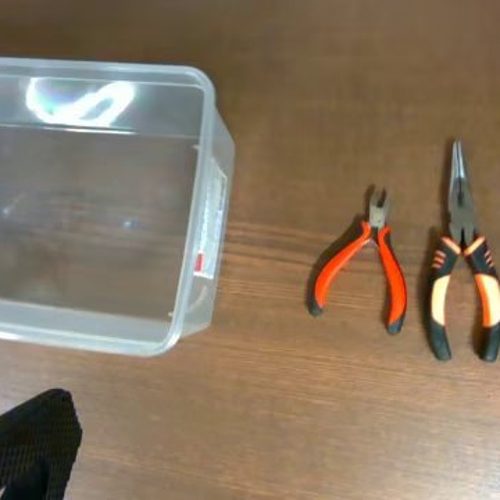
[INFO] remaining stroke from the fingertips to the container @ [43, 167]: 0.328 m.
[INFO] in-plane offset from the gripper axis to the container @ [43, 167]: Left 0.228 m, down 0.031 m.
